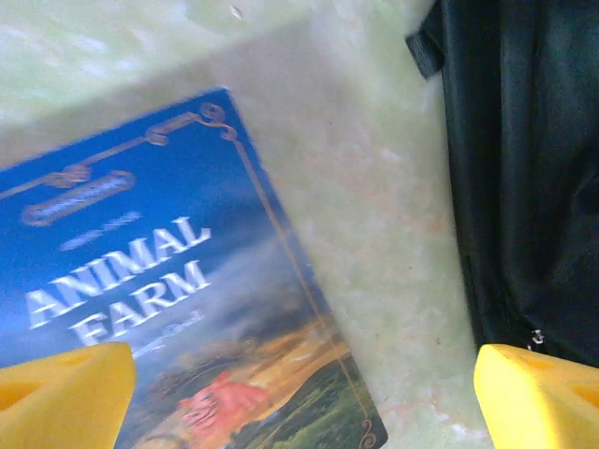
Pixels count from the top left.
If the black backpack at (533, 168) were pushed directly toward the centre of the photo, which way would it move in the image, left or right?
left
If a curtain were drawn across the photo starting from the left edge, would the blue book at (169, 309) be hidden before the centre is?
yes
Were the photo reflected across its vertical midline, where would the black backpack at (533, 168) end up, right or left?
left
